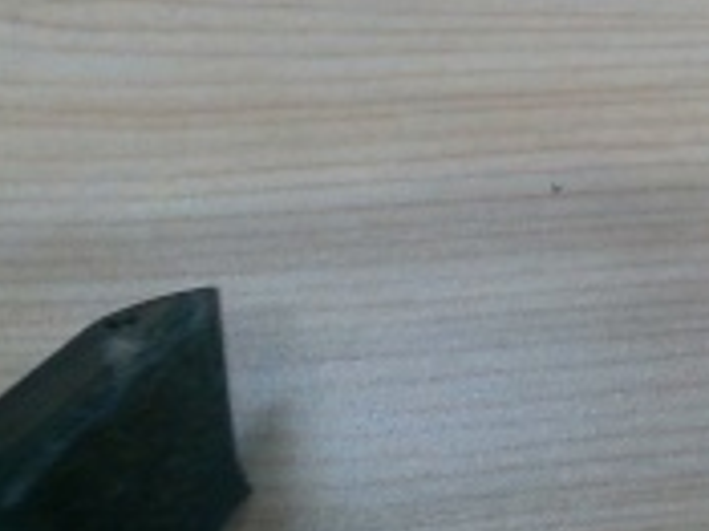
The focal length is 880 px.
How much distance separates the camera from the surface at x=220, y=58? Depth: 13.4 centimeters.
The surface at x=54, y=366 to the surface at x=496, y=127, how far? About 6.6 centimeters.
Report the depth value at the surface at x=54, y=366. Its depth is about 7.9 centimeters.
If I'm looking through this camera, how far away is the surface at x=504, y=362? Close to 10.4 centimeters.
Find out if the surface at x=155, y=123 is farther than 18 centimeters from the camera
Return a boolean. false
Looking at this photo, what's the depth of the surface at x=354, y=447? Maybe 10.2 centimeters.
